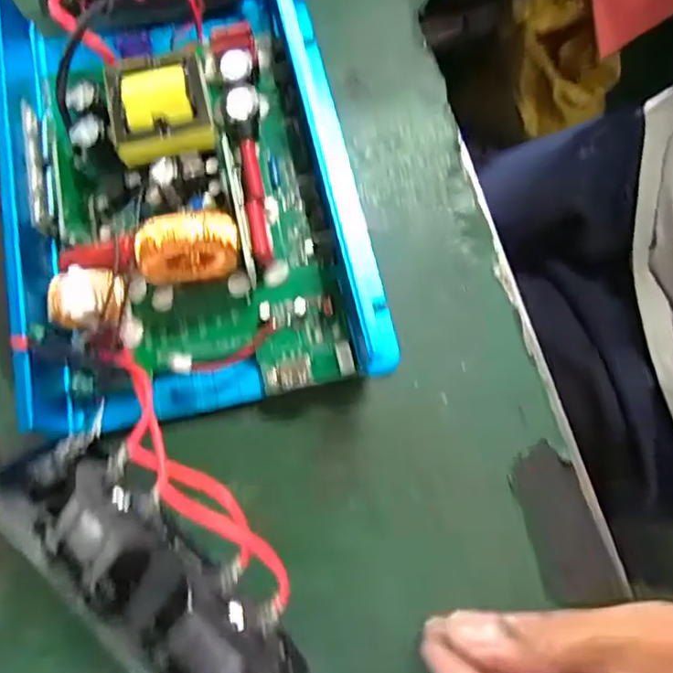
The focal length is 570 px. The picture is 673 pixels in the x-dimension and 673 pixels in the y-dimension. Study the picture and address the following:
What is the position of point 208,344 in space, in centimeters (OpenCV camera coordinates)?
(-5.7, 0.3, 25.1)

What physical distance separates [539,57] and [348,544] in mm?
958

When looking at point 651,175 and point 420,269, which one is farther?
point 651,175

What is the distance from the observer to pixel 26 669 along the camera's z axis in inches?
9.45

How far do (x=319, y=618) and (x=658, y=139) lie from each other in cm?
37.3

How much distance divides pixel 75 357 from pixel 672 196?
0.370 meters

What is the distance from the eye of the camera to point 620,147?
395mm

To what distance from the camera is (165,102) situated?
0.790 feet

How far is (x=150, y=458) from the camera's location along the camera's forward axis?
20.2cm

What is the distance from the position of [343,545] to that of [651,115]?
0.367 meters

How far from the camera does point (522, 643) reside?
0.647 feet

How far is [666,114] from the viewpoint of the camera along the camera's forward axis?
0.401 meters

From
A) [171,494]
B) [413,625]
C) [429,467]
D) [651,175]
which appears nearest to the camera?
[171,494]

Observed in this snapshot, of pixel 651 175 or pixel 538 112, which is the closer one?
pixel 651 175

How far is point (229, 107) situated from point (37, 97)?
0.105 m

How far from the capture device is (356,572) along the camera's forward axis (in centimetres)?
24.8

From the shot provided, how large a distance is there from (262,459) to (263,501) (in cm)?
1.8

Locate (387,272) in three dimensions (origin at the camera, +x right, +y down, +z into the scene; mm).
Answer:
(26, -33, 291)

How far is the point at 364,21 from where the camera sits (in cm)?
32.0

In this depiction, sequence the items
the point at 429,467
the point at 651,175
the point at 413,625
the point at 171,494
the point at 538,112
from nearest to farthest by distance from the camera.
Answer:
the point at 171,494 → the point at 413,625 → the point at 429,467 → the point at 651,175 → the point at 538,112

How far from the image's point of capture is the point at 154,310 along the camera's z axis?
25.1 cm

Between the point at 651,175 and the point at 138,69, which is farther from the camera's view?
the point at 651,175

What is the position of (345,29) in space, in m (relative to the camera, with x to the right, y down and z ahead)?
(0.005, -0.177, 0.318)
